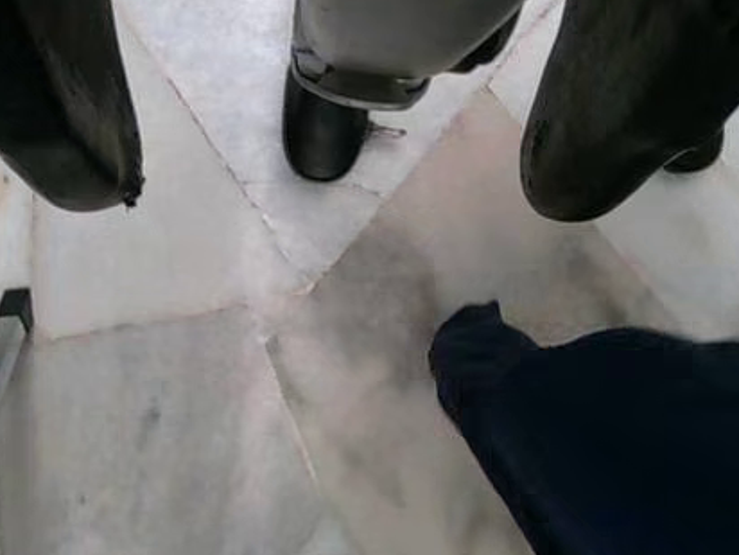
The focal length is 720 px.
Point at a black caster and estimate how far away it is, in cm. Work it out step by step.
Location: (325, 135)
Edges: (284, 116), (357, 155)
Apparent span = √((357 − 284)² + (155 − 116)²) = 83 px
Actual span ≈ 6.8 cm
Distance from the camera = focal length × actual span ÷ apparent span = 720 × 6.8 ÷ 83 = 59.0 cm
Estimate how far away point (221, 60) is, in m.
0.614
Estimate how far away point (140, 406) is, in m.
0.612
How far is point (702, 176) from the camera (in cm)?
63.0
